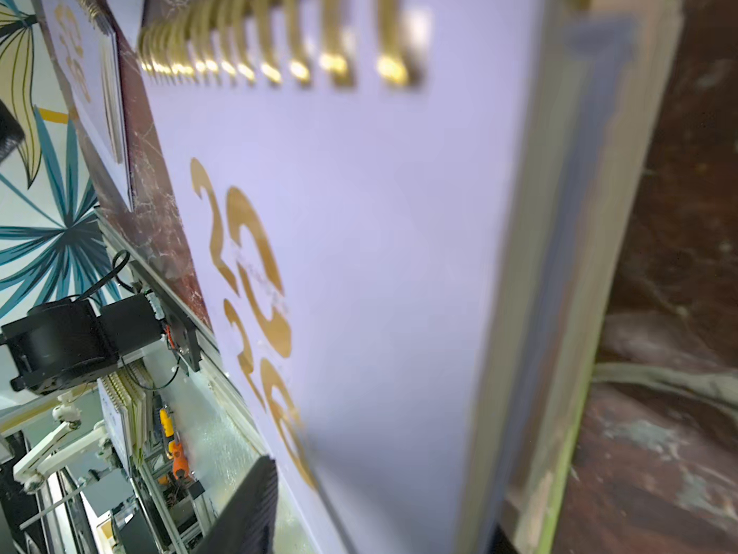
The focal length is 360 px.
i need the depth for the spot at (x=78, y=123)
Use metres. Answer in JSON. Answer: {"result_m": 0.491}
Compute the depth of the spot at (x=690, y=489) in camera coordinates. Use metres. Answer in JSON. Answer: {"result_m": 0.100}
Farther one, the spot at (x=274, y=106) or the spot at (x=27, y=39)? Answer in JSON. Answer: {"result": "spot at (x=27, y=39)"}
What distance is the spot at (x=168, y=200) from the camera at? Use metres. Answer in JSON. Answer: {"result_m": 0.321}
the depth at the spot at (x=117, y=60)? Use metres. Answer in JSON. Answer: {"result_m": 0.283}
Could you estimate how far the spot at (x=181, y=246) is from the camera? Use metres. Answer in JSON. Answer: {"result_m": 0.338}
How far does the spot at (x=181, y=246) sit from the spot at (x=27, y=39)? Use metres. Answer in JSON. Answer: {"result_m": 0.458}
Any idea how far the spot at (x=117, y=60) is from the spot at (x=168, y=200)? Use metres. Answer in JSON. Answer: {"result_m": 0.111}
